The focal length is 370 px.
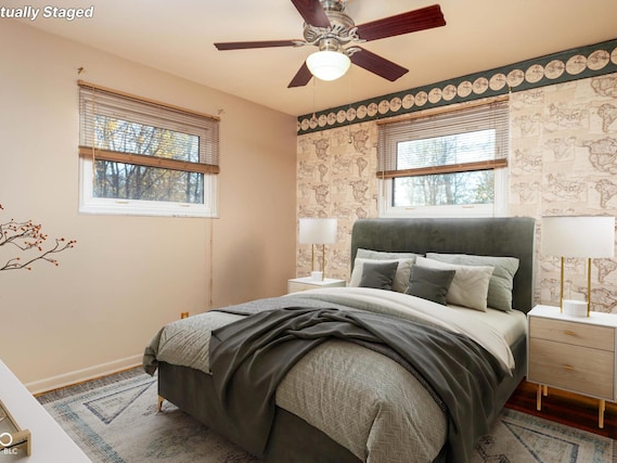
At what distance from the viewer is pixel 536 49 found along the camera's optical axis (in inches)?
114

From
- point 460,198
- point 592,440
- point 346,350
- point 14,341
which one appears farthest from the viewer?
point 460,198

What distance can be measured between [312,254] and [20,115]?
9.26 ft

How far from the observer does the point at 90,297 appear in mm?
3030

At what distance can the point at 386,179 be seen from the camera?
4.06m

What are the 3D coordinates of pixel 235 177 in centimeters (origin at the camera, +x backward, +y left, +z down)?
(-409, 79, -59)

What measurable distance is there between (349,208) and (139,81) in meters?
2.44

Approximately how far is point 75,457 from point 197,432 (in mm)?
1486

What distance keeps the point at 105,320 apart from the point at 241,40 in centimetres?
251

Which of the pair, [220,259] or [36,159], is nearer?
[36,159]

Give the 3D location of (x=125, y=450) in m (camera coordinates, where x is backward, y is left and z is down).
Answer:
(-2.03, 0.99, 1.19)

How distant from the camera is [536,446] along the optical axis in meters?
2.07

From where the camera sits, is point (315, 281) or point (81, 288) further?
point (315, 281)

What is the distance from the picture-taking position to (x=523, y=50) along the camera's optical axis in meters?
2.92

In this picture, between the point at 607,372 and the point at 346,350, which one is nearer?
the point at 346,350

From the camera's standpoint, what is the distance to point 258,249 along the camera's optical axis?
171 inches

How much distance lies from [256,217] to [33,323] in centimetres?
226

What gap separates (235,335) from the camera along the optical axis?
2011 mm

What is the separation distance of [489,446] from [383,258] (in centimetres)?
176

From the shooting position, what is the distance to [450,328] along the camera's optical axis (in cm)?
205

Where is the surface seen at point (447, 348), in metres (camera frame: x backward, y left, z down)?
(-1.82, -0.69, 0.58)

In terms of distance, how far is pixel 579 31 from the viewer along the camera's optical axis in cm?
261

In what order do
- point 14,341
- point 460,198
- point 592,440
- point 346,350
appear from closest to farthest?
1. point 346,350
2. point 592,440
3. point 14,341
4. point 460,198
